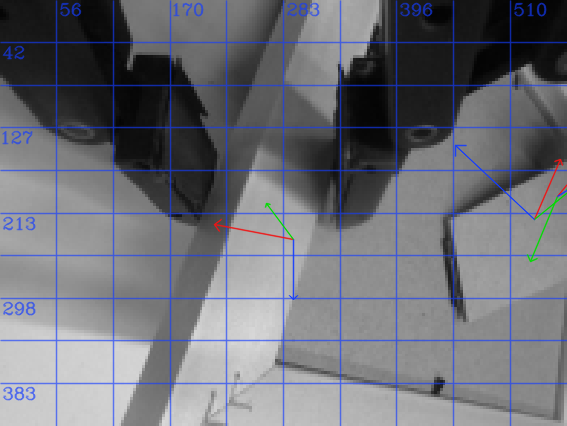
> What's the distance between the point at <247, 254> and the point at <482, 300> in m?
They're about 0.116 m apart.
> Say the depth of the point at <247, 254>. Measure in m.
About 0.086 m.
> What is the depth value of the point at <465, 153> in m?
I'd estimate 0.164 m.
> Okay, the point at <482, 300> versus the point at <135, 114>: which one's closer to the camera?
The closer one is the point at <135, 114>.
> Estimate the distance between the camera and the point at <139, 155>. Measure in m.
Somewhere near 0.071 m.
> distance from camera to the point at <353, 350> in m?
Close to 0.108 m.
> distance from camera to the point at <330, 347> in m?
0.102 m.
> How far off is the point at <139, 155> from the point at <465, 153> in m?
About 0.142 m, straight-line.
